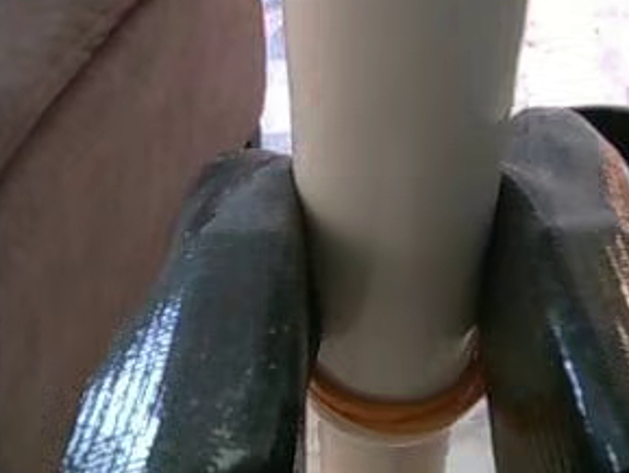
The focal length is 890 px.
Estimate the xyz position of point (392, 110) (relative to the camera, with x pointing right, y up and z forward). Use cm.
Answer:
(0.6, 1.0, 7.2)

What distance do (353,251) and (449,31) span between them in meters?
0.025

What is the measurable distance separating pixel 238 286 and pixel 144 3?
1009mm

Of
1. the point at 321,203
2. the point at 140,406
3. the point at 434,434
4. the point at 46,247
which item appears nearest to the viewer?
the point at 140,406

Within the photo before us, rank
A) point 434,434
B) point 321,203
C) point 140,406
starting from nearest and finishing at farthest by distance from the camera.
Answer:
1. point 140,406
2. point 321,203
3. point 434,434

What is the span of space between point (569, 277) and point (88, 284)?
0.909 metres

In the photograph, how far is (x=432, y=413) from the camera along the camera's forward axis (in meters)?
0.101

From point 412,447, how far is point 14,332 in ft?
2.634

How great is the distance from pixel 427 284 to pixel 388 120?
20 mm

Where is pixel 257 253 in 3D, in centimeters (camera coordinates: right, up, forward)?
(-0.5, -0.1, 7.5)

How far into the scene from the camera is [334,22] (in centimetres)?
6.9

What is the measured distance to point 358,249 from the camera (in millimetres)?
83

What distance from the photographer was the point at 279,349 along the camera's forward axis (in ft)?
0.220

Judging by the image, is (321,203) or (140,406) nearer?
(140,406)

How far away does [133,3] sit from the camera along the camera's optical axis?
989 millimetres

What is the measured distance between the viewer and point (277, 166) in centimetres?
9.0

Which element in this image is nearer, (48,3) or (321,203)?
(321,203)

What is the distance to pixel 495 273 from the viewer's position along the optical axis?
0.085 metres

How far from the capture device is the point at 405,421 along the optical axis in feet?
0.332

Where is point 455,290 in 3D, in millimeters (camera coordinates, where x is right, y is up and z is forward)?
(14, -5, 89)

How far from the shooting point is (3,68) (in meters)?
0.826

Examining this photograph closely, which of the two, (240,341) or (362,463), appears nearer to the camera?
(240,341)
